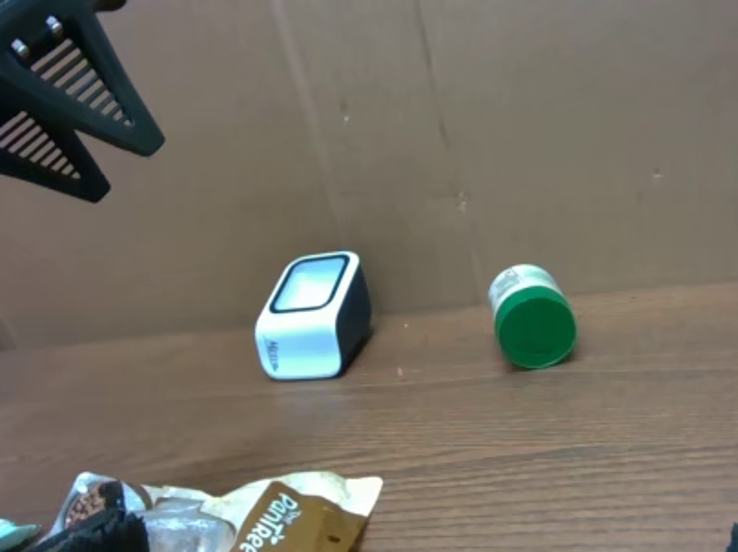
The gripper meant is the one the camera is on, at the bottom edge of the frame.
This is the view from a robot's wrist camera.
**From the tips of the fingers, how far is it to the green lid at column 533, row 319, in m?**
The gap is 0.398 metres.

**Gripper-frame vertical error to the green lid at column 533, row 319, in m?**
You'd move 0.126 metres down.

